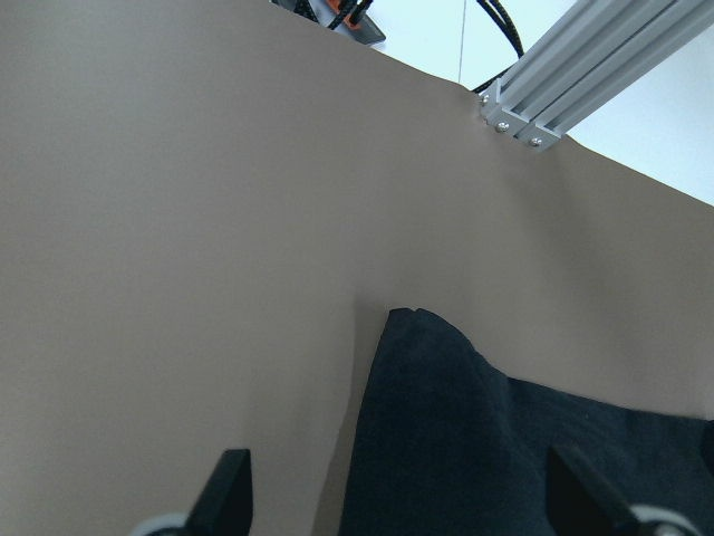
How far away from the viewer does the spot at (567, 326) sit?

38.3 centimetres

Is the spot at (544, 54) less than 27 centimetres from the camera?

no

Relative to the spot at (63, 467), how far back does the spot at (621, 127) sit?

38.5 centimetres

Range to the spot at (553, 72)?

35.5 centimetres

Tell me if the spot at (464, 134) is beyond 70 centimetres from the camera.

no

